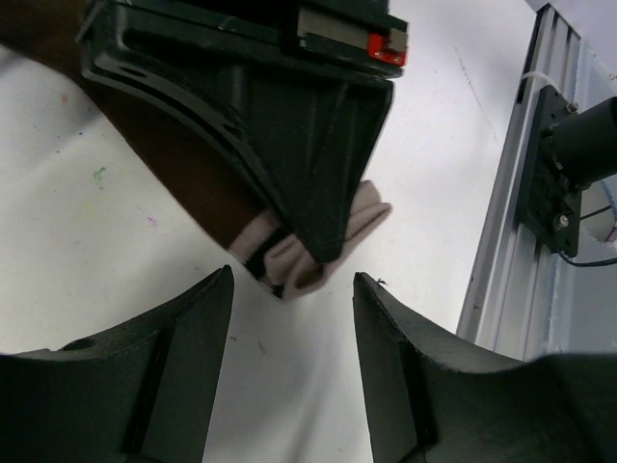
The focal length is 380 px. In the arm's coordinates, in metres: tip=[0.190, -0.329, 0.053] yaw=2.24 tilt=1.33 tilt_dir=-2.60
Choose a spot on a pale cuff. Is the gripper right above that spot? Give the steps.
Pale cuff: pixel (289, 255)
Going straight down, the gripper lands at: (254, 300)
Gap right in the image ≈ 0.004 m
Gap up in the image ≈ 0.015 m
Image right, in the arm's axes = (cos(yaw), sin(yaw)) = (cos(2.24), sin(2.24)) = (-0.620, 0.784)
Image up, in the arm's axes = (-sin(yaw), cos(yaw)) = (-0.784, -0.620)
Move = gap right · image right + gap up · image up = 0.004 · (-0.620, 0.784) + 0.015 · (-0.784, -0.620) = (-0.014, -0.006) m
Target = tip + move = (0.190, -0.329) + (-0.014, -0.006) = (0.176, -0.335) m
Length of the move = √((-0.014)² + (-0.006)²) = 0.015 m
Lined up (within 0.02 m)? 0.015 < 0.02, so yes
